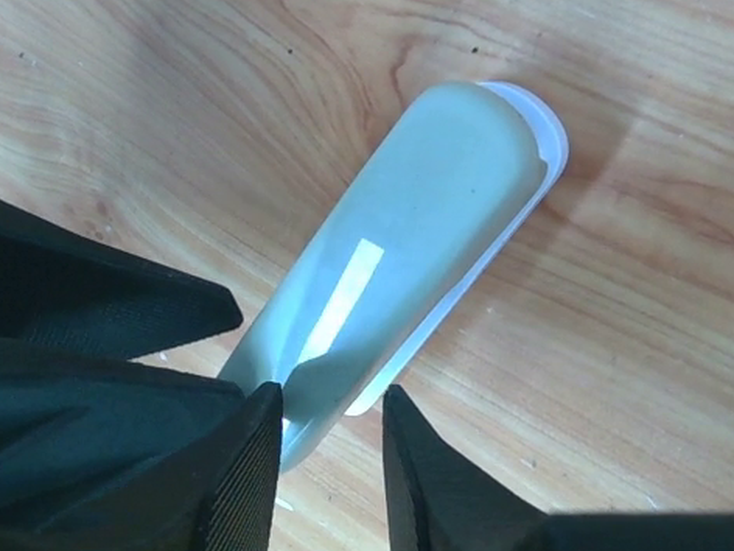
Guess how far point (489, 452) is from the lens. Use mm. About 189 mm.
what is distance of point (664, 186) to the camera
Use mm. Estimated at 147 mm.
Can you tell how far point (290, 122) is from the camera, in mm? It's about 192 mm away.
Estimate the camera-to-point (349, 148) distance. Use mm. Its depth is about 184 mm.
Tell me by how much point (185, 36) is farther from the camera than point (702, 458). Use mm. Around 43 mm deeper.
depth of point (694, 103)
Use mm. Somewhere near 140 mm.
